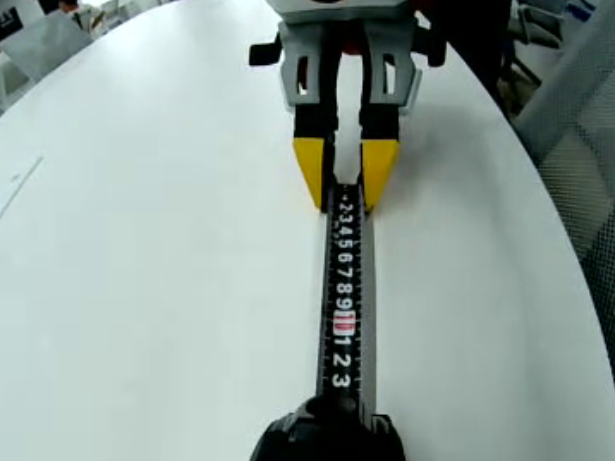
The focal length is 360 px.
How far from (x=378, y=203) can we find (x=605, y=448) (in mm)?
206

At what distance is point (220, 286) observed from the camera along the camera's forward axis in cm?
21.5

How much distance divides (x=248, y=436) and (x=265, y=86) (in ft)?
1.220

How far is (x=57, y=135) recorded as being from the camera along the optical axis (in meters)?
0.481

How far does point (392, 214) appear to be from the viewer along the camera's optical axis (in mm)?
237

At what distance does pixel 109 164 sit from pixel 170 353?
10.25 inches

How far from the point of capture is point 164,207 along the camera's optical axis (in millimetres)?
279

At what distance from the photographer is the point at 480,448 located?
13.1 cm

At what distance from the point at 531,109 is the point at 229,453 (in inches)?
14.83

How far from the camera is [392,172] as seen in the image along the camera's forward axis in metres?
0.266

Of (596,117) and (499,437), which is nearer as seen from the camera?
(499,437)

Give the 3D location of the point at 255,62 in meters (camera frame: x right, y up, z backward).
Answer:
(-0.044, 0.142, -0.281)

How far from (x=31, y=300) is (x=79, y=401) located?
0.405 ft

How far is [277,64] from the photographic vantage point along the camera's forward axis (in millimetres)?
460

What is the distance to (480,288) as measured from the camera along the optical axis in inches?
7.48

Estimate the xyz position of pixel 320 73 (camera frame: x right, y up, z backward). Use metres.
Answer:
(0.007, 0.104, -0.225)

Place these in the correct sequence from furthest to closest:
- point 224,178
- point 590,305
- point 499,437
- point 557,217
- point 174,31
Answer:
point 174,31
point 224,178
point 557,217
point 590,305
point 499,437

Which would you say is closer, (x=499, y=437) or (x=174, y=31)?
(x=499, y=437)

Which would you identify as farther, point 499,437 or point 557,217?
point 557,217

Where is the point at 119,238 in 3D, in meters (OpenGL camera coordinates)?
(-0.148, 0.001, -0.264)

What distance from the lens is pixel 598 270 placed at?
0.664ft

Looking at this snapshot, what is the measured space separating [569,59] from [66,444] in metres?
0.480

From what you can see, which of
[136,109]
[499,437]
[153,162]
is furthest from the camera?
[136,109]
